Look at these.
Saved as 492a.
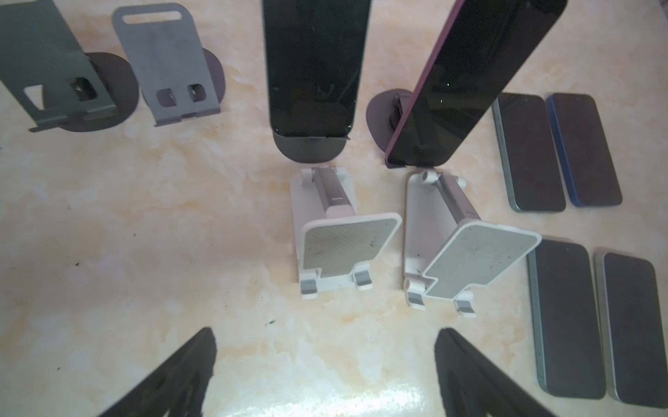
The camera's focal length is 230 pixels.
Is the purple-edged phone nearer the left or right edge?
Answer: Right.
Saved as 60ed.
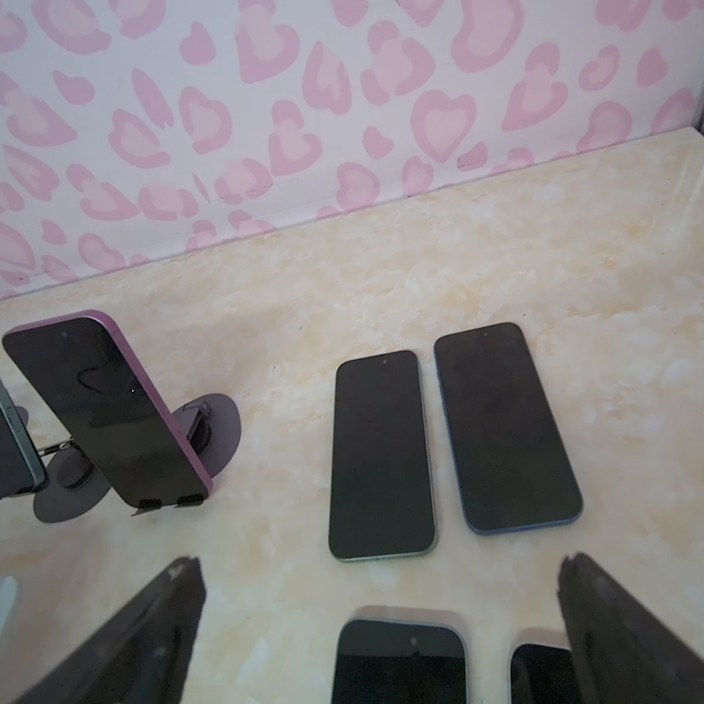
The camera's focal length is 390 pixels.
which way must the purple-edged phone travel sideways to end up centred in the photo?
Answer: Right.
